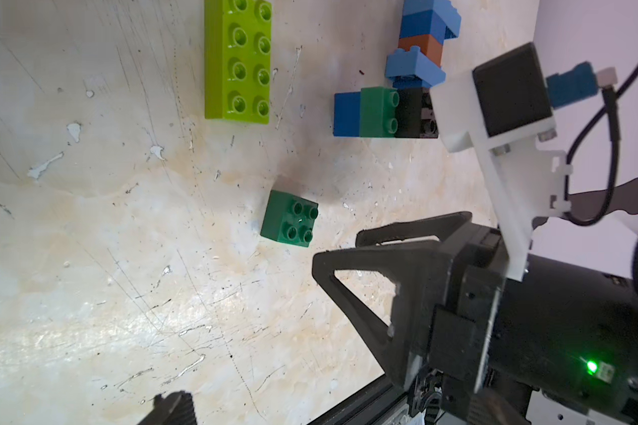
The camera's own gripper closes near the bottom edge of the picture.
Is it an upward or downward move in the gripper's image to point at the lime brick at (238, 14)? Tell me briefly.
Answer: It's up.
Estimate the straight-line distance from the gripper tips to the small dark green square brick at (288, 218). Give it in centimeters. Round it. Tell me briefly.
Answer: Roughly 15 cm.
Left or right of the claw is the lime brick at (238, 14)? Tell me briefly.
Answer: The answer is left.
